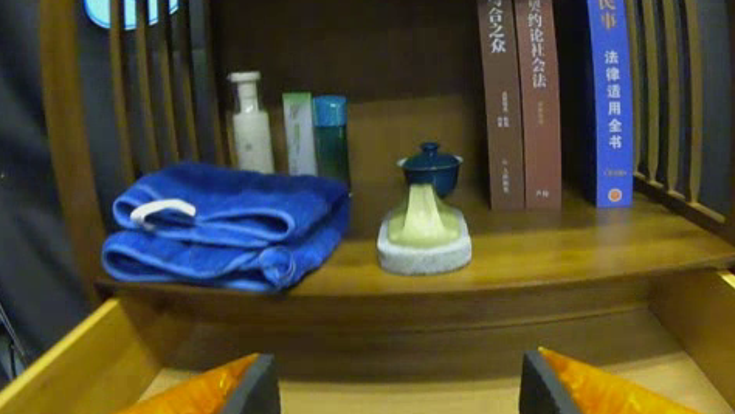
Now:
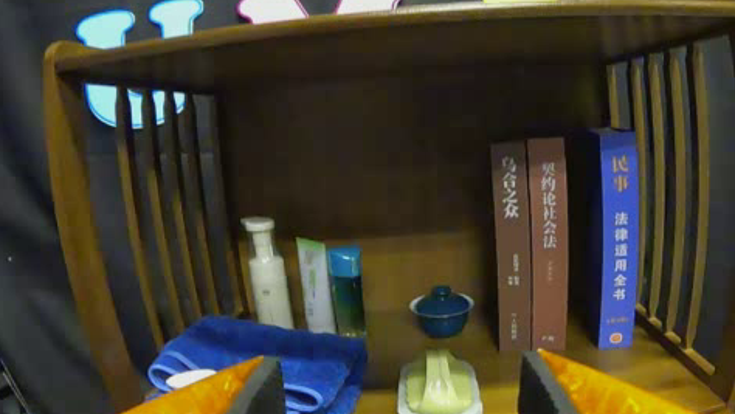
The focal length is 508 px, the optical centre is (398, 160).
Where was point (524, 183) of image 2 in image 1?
[511, 19]
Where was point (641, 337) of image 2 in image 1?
[641, 199]
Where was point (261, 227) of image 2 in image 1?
[246, 77]
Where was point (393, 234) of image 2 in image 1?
[382, 99]
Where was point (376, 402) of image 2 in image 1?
[356, 248]
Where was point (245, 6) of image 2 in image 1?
out of view
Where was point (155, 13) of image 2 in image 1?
out of view
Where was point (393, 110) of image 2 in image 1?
out of view
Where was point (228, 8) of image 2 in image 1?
out of view
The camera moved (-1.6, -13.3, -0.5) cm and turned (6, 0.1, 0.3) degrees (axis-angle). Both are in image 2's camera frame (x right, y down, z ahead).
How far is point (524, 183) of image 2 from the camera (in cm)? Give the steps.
In image 1: (511, 19)
Lens distortion: too large to triangulate
Depth by eye ~ 49.7 cm
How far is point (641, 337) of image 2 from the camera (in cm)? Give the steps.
In image 1: (641, 199)
Lens distortion: too large to triangulate
Depth by eye ~ 49.1 cm
